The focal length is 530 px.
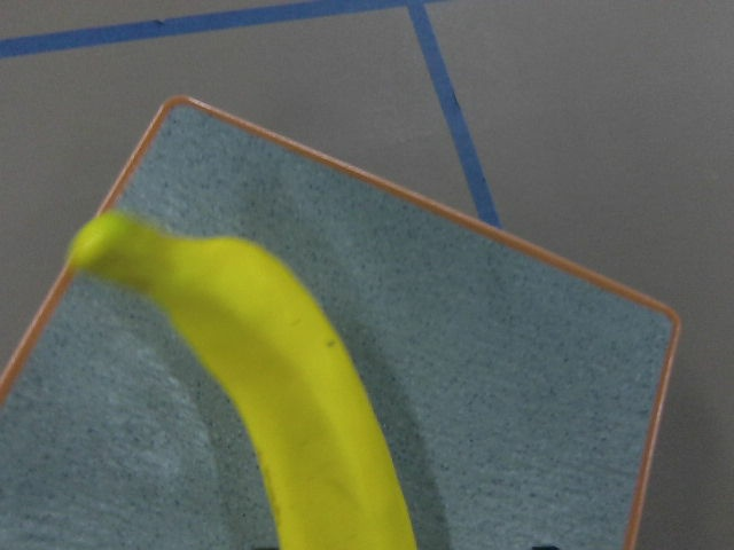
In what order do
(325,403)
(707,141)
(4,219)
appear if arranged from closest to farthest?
(325,403), (4,219), (707,141)

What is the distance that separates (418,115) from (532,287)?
0.404 feet

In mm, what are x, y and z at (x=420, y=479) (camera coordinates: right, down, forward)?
(18, 69, 181)

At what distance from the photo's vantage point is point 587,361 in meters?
0.196

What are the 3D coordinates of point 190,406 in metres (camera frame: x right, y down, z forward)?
(-0.056, 0.041, 0.170)

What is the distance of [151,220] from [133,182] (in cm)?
1.4

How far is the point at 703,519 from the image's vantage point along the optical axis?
0.823ft

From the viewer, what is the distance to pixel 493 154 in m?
0.281

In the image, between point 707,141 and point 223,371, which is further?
point 707,141

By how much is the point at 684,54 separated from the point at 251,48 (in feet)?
0.839

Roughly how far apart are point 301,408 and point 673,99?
0.293 metres

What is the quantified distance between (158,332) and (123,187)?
0.051m

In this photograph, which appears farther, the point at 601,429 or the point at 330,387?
the point at 601,429

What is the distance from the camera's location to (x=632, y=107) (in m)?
0.304

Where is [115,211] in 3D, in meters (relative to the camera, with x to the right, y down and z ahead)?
(-0.084, -0.022, 0.178)

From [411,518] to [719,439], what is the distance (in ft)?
0.594

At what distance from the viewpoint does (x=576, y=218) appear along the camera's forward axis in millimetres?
280

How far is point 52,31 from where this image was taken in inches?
10.05

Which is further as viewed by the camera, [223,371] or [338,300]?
[338,300]

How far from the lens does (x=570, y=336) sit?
19.8 cm

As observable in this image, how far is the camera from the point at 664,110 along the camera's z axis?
30.7 cm

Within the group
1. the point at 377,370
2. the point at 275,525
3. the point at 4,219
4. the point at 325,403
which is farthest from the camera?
the point at 4,219

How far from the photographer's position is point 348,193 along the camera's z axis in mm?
197
